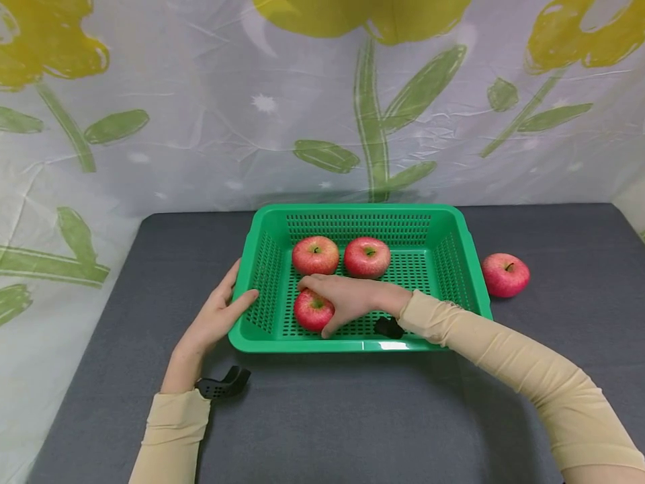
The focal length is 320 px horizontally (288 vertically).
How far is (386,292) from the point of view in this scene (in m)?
0.397

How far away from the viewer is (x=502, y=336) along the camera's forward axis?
32.3cm

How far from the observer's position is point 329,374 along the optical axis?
48.7cm

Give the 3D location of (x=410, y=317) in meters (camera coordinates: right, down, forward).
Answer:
(0.101, 0.097, 0.363)

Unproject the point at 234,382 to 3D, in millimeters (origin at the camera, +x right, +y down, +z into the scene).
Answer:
(-110, 197, 423)

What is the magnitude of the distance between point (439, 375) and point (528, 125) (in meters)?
0.443

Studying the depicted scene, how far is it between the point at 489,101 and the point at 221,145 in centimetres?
38.6

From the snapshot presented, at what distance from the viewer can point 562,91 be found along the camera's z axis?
41.4 centimetres

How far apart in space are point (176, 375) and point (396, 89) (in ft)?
1.535

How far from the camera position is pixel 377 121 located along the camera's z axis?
1.478 feet

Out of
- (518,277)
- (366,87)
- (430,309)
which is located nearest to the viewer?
(430,309)

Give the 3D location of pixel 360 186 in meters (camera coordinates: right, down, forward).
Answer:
(0.073, -0.117, 0.607)

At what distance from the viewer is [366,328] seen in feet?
1.420

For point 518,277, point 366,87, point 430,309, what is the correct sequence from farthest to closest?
1. point 518,277
2. point 366,87
3. point 430,309

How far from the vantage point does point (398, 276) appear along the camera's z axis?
569mm

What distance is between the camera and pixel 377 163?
1.791 ft

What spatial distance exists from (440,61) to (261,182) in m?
0.348

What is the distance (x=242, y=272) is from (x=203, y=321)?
0.095 meters

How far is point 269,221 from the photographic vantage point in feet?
1.797

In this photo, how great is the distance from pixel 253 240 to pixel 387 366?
11.61 inches

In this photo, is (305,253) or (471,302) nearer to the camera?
(471,302)

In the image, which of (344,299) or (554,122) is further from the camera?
(554,122)

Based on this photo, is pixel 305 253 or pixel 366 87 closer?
pixel 366 87
